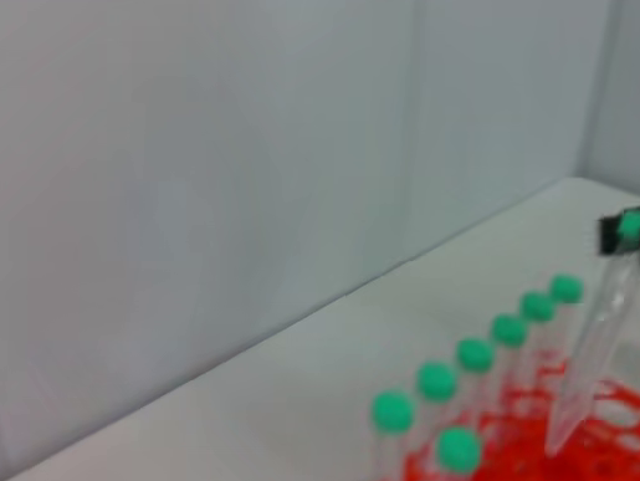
Is the separation between the spot at (x=37, y=0) and the camera under 0.2 meters?
no

Compute the norm of the vector from the spot at (x=192, y=123) to the spot at (x=175, y=144).
approximately 0.017 meters

Which is closer: the spot at (x=492, y=305), the spot at (x=175, y=144)?
the spot at (x=175, y=144)

What's the distance from my viewpoint to the spot at (x=500, y=390)?
approximately 0.463 meters

